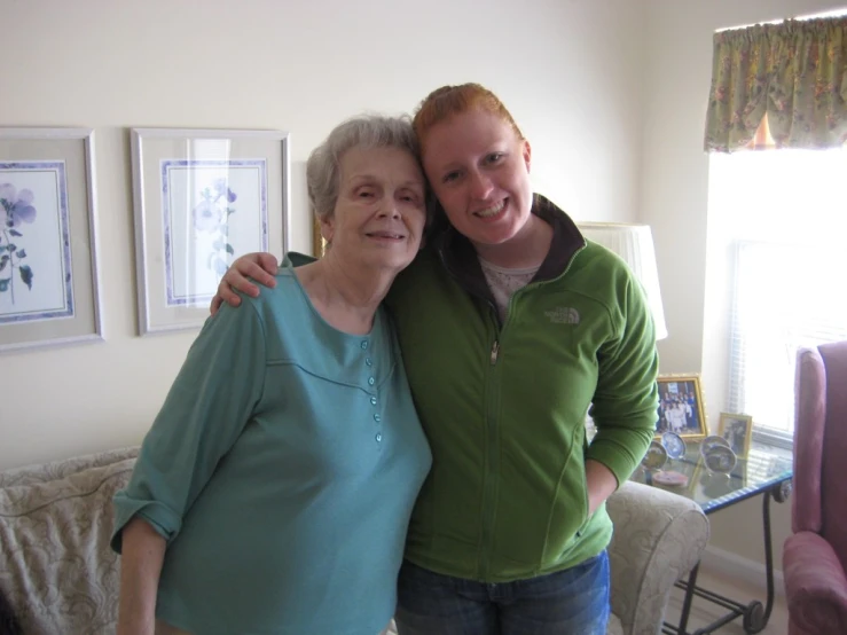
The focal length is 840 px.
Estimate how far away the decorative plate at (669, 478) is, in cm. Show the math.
Edges: (651, 476), (688, 479)
Physical size ≈ 11.2 cm
Apparent size = √((688 − 651)² + (479 − 476)²) = 37 px
Distance = focal length × physical size ÷ apparent size = 840 × 11.2 ÷ 37 = 254.3 cm
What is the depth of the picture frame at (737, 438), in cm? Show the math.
Edges: (741, 414), (741, 458)
Physical size ≈ 15.1 cm
Apparent size = 458 − 414 = 44 px
Distance = focal length × physical size ÷ apparent size = 840 × 15.1 ÷ 44 = 288.3 cm
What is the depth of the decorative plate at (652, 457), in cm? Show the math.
Edges: (661, 444), (648, 469)
Physical size ≈ 9.1 cm
Apparent size = √((661 − 648)² + (469 − 444)²) = 28 px
Distance = focal length × physical size ÷ apparent size = 840 × 9.1 ÷ 28 = 273.0 cm
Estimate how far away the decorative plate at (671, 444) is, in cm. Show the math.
Edges: (673, 432), (673, 459)
Physical size ≈ 8.8 cm
Apparent size = 459 − 432 = 27 px
Distance = focal length × physical size ÷ apparent size = 840 × 8.8 ÷ 27 = 273.8 cm
